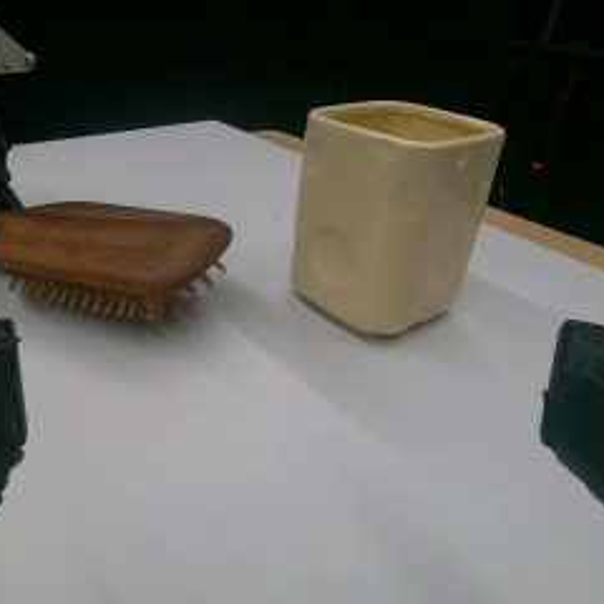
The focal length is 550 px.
the cup breadth - 9.7 cm
the cup at (401, 157) distance from the brush at (109, 257) - 14.6 cm
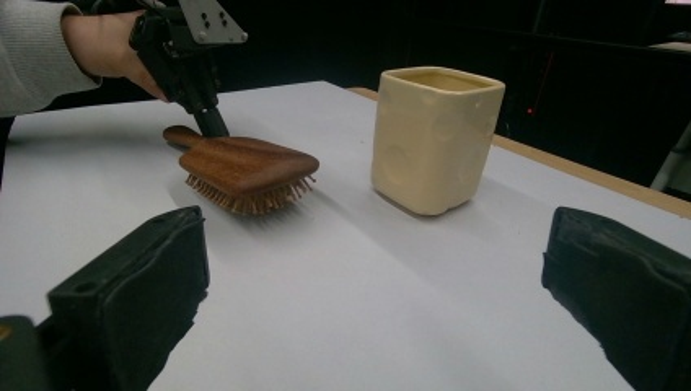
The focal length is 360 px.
the brush at (250, 173) distance from the cup at (440, 101) - 14.6 cm
